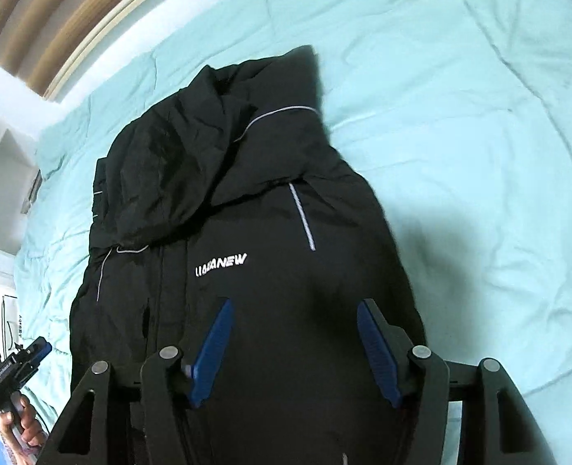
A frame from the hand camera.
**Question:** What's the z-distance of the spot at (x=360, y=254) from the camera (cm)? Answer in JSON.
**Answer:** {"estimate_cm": 23}

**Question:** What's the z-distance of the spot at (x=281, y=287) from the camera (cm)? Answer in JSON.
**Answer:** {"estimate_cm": 25}

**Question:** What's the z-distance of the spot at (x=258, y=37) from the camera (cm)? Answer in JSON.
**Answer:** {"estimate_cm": 43}

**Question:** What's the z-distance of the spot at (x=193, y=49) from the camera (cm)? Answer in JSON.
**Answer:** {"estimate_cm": 51}

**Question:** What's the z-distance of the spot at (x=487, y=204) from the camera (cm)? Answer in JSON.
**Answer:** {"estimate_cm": 20}

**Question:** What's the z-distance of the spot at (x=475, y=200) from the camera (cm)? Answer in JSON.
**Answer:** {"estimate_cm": 21}

